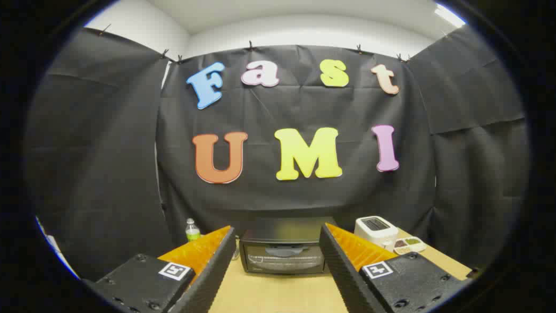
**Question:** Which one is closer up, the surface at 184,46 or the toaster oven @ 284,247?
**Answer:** That would be the toaster oven @ 284,247.

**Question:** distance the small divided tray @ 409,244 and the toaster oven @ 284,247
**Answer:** 63.2 centimeters or so.

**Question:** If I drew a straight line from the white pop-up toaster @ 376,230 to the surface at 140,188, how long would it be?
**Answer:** About 107.8 centimeters apart.

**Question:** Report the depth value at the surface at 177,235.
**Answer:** 81.6 centimeters, roughly.

